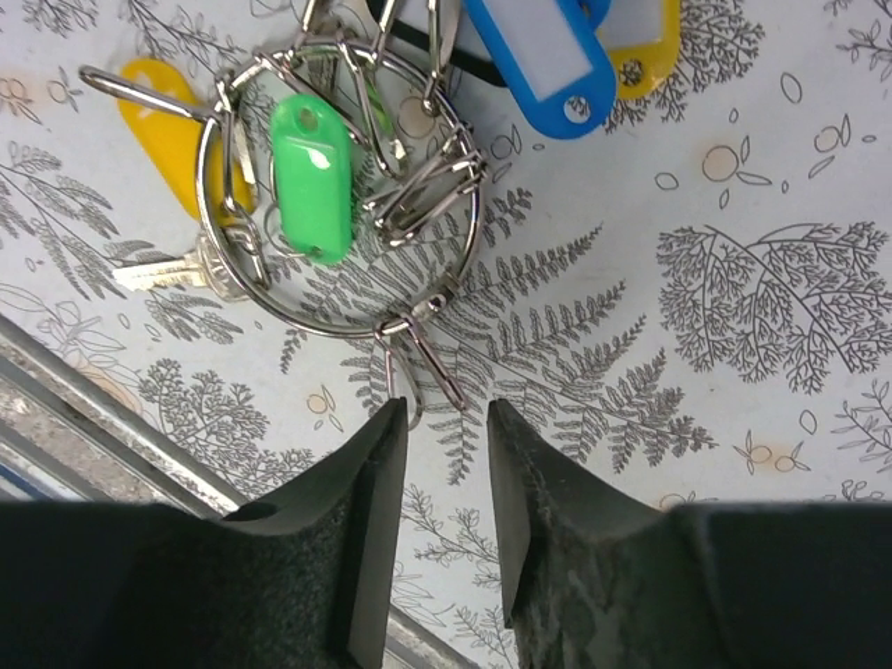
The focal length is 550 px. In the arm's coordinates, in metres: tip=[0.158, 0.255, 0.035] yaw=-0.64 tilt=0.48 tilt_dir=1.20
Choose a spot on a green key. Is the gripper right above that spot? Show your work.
Green key: pixel (311, 140)
Where the gripper would land: (461, 362)
Offset right in the image ≈ -0.036 m
Offset up in the image ≈ 0.069 m
Image right, in the arm's axes = (cos(yaw), sin(yaw)) = (cos(-0.64), sin(-0.64)) = (0.802, -0.597)
Image up, in the arm's axes = (-sin(yaw), cos(yaw)) = (0.597, 0.802)
Move = offset right × image right + offset up × image up = -0.036 × (0.802, -0.597) + 0.069 × (0.597, 0.802) = (0.012, 0.077) m
Goal = tip + move = (0.158, 0.255) + (0.012, 0.077) = (0.170, 0.332) m
Length of the move = √(0.012² + 0.077²) = 0.078 m
Lined up (within 0.02 m)? 0.078 ≥ 0.02, so no
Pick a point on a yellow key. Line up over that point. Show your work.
Yellow key: pixel (169, 138)
Where the gripper would land: (461, 362)
Offset right in the image ≈ -0.084 m
Offset up in the image ≈ 0.069 m
Image right, in the arm's axes = (cos(yaw), sin(yaw)) = (cos(-0.64), sin(-0.64)) = (0.802, -0.597)
Image up, in the arm's axes = (-sin(yaw), cos(yaw)) = (0.597, 0.802)
Move = offset right × image right + offset up × image up = -0.084 × (0.802, -0.597) + 0.069 × (0.597, 0.802) = (-0.026, 0.105) m
Goal = tip + move = (0.158, 0.255) + (-0.026, 0.105) = (0.132, 0.360) m
Length of the move = √((-0.026)² + 0.105²) = 0.108 m
Lined up to begin with (within 0.02 m)? 0.108 ≥ 0.02, so no
